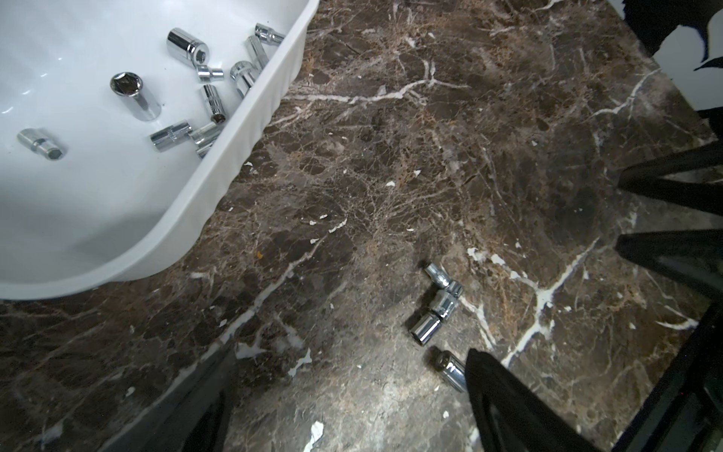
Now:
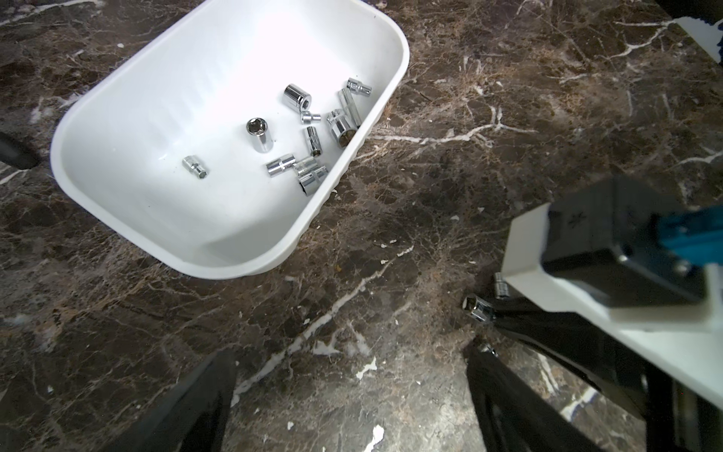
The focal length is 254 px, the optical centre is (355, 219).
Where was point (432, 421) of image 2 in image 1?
[376, 403]
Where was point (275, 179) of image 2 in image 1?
[167, 153]
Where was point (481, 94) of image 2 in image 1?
[413, 46]
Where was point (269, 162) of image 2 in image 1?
[156, 132]
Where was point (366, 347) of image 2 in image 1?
[299, 339]
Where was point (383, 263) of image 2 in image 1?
[313, 243]
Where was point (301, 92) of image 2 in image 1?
[192, 39]
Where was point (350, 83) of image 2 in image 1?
[259, 29]
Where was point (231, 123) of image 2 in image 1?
[97, 82]
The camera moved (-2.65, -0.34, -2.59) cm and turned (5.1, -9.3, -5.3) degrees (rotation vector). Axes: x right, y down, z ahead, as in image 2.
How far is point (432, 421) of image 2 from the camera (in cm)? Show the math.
In image 1: (376, 403)
Lens distortion: small, but non-square pixels can throw off triangulation
Depth ≈ 18.1 cm
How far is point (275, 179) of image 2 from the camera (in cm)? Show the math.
In image 1: (167, 153)
Lens distortion: small
Without the rotation = (167, 153) rotated by (-5.1, 9.3, 5.3) degrees = (232, 168)
Shift in x = 232 - 275 = -43 px
Pixels from centre = 232 - 355 = -123 px
Depth = (focal length × move right - pixels from centre × move ahead) / shift = (254 × (-2.65) - (-123) × (-2.59)) / (-43) = (-673.1 - 318.57) / (-43) = -991.67 / (-43) = 23.1 cm
